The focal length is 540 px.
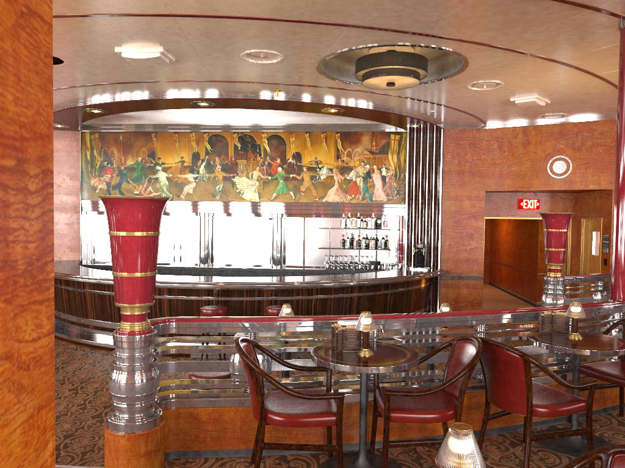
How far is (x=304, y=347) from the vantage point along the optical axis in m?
3.50

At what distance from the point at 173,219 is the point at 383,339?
491 centimetres

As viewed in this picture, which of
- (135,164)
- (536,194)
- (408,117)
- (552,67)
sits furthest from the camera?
(135,164)

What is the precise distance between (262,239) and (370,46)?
227 inches

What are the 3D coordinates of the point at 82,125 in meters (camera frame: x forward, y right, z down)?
(10.42, -4.44, -2.23)

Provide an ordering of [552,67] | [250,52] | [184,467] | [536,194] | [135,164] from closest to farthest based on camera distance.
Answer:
[184,467] < [250,52] < [552,67] < [536,194] < [135,164]

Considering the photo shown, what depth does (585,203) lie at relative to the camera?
961 cm

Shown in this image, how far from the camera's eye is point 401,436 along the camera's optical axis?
3621mm

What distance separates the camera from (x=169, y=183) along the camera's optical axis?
10.4 meters

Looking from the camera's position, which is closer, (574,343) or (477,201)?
(574,343)

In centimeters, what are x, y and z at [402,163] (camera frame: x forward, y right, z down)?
(1003, 167, -145)

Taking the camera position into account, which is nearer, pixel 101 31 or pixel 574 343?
pixel 574 343

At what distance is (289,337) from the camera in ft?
11.6

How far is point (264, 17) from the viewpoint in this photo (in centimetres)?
456

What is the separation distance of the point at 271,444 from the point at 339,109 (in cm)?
597

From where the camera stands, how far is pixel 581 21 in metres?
4.56

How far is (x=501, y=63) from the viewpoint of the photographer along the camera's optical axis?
580cm

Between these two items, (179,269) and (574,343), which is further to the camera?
(179,269)

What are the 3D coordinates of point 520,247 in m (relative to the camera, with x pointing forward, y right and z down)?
(13.33, 5.14, 0.15)

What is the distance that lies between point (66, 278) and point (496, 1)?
659cm

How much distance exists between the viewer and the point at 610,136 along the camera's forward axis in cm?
859

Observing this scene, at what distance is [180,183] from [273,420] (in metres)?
8.08

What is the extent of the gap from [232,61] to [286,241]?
503 centimetres
